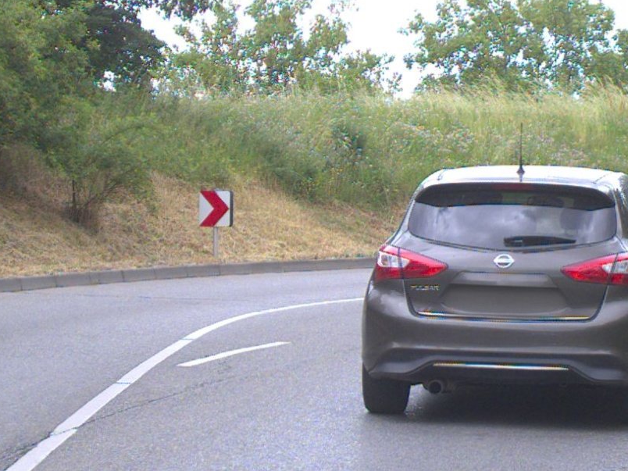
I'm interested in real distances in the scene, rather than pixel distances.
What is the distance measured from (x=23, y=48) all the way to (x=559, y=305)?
70.5 ft

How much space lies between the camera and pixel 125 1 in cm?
4499

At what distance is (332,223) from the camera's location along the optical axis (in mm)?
43365

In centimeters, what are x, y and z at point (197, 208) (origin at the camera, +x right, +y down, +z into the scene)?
(-176, -41, 4045)

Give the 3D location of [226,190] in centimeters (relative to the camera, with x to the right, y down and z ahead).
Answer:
(-122, -62, 3752)

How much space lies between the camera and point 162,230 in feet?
125

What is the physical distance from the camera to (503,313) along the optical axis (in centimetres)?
1502

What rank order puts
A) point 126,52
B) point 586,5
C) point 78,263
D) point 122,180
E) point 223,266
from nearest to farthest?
point 78,263 → point 223,266 → point 122,180 → point 126,52 → point 586,5

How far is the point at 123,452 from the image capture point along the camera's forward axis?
13580 mm

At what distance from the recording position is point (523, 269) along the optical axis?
14.9m

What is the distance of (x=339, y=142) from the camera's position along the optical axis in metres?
46.8

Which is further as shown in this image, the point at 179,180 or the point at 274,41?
the point at 274,41

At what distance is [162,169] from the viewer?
1454 inches

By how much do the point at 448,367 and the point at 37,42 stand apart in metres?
22.6

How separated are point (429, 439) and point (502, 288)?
3.04 feet

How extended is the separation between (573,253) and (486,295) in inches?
21.7

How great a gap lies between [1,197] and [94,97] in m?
5.16

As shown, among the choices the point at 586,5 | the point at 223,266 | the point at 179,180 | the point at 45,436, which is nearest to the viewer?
the point at 45,436

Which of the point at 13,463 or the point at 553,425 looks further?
the point at 553,425

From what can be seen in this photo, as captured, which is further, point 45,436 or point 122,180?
point 122,180

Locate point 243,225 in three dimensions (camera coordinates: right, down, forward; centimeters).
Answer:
(-98, -15, 3746)

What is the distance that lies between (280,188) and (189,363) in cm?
2453

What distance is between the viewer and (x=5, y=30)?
34628 mm
